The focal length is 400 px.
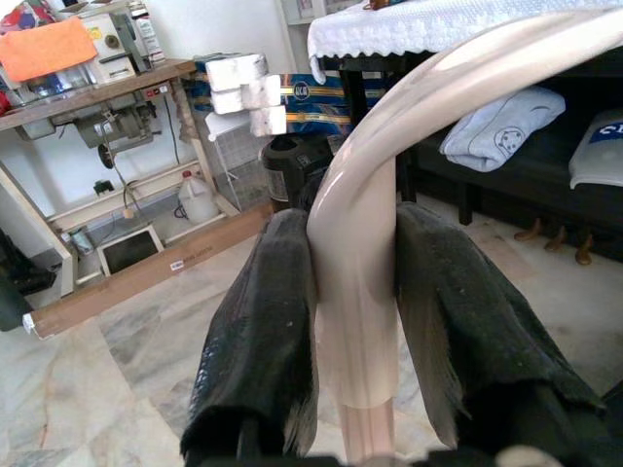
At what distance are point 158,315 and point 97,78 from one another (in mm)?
858

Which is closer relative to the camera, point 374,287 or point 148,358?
point 374,287

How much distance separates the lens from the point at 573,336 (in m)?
0.91

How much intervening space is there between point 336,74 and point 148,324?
1046mm

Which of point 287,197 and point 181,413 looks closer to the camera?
point 181,413

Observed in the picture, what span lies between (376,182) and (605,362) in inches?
40.49

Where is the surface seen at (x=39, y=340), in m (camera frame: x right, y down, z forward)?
(-0.956, 0.390, 1.371)

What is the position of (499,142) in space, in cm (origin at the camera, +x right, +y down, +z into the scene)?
(37.7, -17.4, 79.5)

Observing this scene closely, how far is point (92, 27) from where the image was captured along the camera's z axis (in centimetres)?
130.5

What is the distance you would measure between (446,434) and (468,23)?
0.91 meters

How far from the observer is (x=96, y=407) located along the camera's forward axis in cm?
106.6

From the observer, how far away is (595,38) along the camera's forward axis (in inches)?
2.48

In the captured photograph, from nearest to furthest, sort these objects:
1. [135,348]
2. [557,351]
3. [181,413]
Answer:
[557,351] → [181,413] → [135,348]

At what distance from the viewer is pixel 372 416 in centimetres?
11.6

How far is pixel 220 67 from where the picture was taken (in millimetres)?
1353

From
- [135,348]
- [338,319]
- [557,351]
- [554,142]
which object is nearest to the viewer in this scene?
[557,351]

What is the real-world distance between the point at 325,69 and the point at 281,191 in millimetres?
415

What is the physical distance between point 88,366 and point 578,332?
4.435 ft

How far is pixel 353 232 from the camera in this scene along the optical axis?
0.08m

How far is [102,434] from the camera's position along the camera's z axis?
0.99 metres

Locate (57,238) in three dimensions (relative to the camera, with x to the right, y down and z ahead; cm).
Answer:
(-105.5, 4.3, 162.1)

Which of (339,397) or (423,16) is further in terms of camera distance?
(423,16)

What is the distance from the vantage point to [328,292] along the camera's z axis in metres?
0.09
